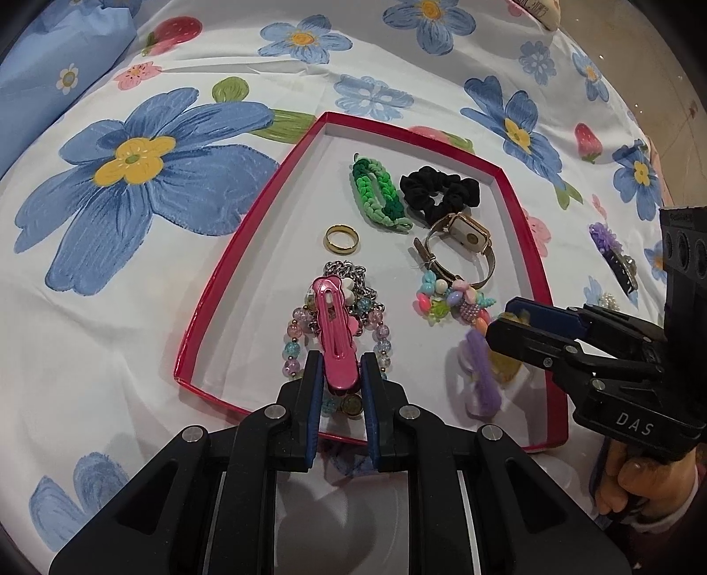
Is the camera more than 9.6 centimeters away from the watch near column 464, row 239?
A: Yes B: No

A: Yes

The red-rimmed tray near column 246, row 229: less than 30 centimeters from camera?
A: No B: Yes

B: Yes

What's the as-the-crow-flies distance from the pink hair clip near column 334, row 327 to the black scrunchie near column 437, row 189?
A: 8 centimeters B: 4 centimeters C: 17 centimeters

C: 17 centimeters

